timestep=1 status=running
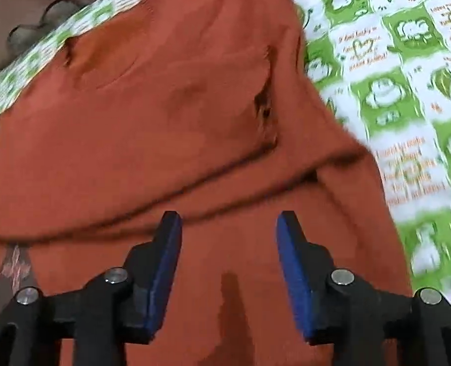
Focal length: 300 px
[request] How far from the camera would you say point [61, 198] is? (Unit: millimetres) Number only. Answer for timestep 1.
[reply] 251
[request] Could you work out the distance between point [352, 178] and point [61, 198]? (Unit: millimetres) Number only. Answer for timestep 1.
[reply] 242
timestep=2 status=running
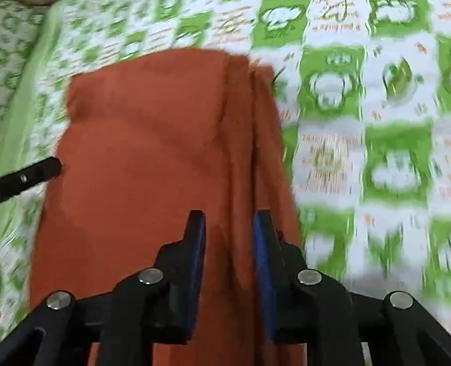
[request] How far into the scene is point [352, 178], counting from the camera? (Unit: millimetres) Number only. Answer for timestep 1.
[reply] 137
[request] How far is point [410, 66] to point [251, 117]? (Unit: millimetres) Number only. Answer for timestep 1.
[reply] 102
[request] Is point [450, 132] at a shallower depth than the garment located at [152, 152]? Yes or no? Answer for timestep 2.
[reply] Yes
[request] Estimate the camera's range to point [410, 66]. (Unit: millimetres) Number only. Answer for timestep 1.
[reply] 142
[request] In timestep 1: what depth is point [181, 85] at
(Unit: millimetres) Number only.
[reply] 211
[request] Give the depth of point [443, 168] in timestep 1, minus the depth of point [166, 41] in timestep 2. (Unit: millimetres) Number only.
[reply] -91
